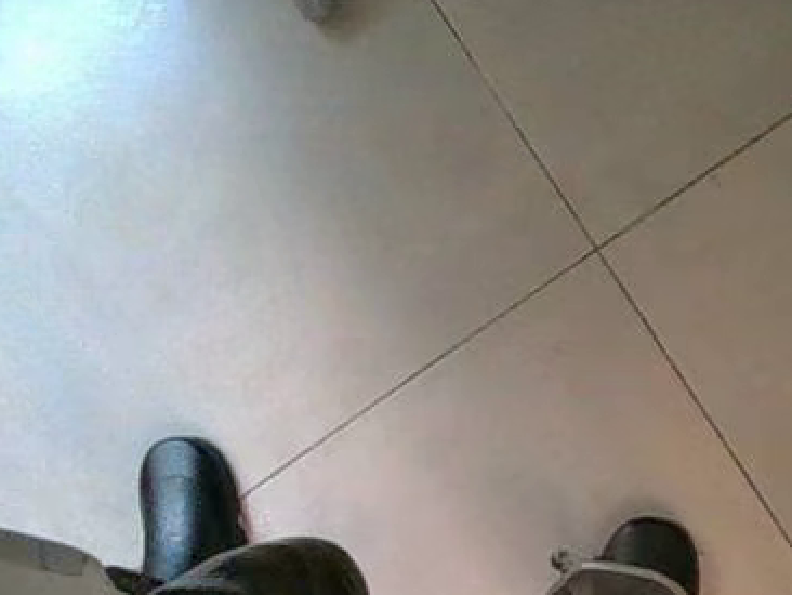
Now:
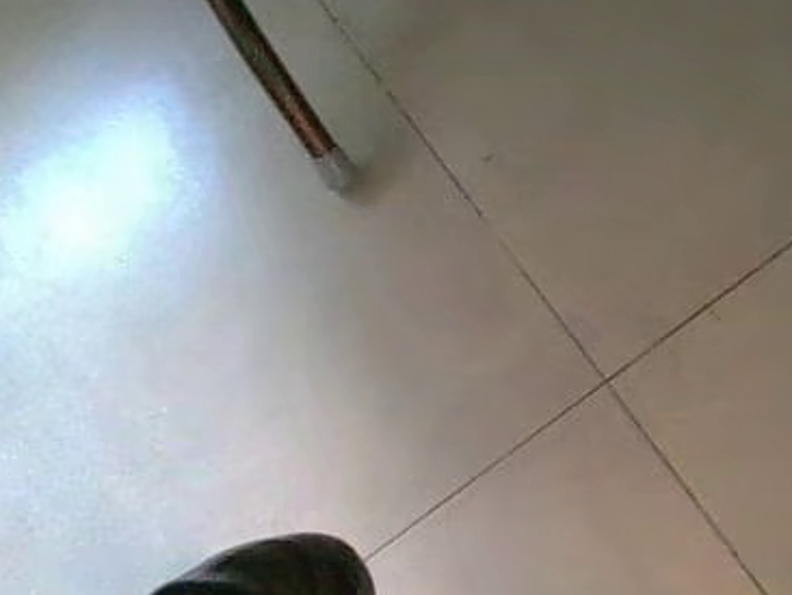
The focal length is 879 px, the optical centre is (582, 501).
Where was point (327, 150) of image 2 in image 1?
out of view
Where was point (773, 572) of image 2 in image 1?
[757, 456]
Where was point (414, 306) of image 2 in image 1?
[395, 157]
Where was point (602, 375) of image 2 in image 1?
[593, 242]
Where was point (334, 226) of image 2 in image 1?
[310, 64]
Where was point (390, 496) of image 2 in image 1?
[366, 361]
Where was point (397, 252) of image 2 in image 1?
[377, 96]
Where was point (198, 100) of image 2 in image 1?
out of view
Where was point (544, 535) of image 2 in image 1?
[524, 408]
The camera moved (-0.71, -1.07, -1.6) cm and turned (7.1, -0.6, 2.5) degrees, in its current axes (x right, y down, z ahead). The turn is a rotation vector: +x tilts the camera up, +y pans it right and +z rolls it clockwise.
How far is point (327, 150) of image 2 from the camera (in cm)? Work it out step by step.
In image 1: out of view, so can't triangulate
Estimated depth ≈ 63.4 cm
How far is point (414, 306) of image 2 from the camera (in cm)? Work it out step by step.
In image 1: (395, 157)
Lens distortion: small
Without the rotation = (395, 157) rotated by (-7.1, 0.6, -2.5) degrees = (400, 286)
Parallax in y = 286 − 306 = -20 px
Pixels from centre = 286 − 501 = -215 px
Depth = (focal length × move down − pixels from centre × move ahead) ÷ parallax = (879 × (-1.07) − (-215) × (-1.6)) ÷ (-20) = (-940.53 − 344) ÷ (-20) = -1284.53 ÷ (-20) = 64.2 cm
